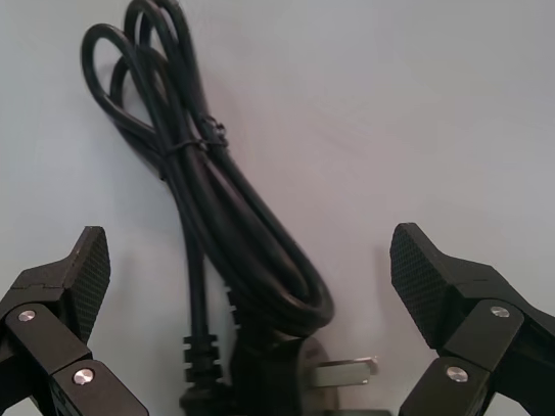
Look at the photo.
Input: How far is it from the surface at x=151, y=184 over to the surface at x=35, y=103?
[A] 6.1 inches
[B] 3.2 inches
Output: [B] 3.2 inches
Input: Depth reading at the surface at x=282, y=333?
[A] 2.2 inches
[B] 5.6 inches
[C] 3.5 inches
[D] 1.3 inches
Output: [B] 5.6 inches
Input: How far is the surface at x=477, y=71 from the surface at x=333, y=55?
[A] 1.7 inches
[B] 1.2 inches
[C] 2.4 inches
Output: [C] 2.4 inches
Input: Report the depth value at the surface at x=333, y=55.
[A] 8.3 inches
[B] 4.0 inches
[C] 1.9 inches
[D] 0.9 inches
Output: [A] 8.3 inches
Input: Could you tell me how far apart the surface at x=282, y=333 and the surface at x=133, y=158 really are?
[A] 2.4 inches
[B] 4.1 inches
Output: [B] 4.1 inches
